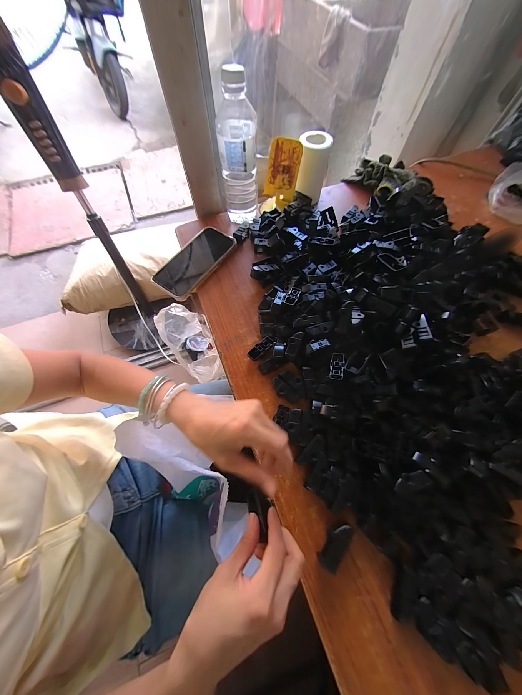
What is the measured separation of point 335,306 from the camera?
35.2 centimetres

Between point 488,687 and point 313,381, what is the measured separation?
0.320 meters

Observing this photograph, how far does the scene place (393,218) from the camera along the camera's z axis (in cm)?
45.3

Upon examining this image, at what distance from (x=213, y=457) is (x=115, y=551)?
219 mm

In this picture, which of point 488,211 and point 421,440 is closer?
point 421,440

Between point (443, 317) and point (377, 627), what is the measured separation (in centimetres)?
38.7

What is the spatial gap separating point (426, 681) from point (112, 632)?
1.163 feet

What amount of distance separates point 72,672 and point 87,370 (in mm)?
352

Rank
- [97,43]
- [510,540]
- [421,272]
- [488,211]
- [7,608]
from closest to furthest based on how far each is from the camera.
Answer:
[7,608] → [510,540] → [421,272] → [488,211] → [97,43]

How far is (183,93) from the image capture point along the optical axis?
41.7 cm

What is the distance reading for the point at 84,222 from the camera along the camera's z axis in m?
1.361

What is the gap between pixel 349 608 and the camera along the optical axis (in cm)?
24.2

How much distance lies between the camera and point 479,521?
0.261 m

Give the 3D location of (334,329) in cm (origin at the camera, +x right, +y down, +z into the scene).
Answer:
(10.9, -2.7, 34.1)

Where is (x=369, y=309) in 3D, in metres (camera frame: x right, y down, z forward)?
(0.164, -0.058, 0.346)

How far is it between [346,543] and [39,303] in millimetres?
1712

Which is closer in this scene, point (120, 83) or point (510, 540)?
point (510, 540)

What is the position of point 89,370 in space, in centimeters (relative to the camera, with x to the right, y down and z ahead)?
(-22.0, 2.9, 29.2)

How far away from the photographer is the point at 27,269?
1.257 m

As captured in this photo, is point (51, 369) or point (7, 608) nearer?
point (7, 608)

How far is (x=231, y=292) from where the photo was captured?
0.421 m

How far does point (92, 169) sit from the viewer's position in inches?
61.62

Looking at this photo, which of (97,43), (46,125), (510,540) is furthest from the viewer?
(97,43)
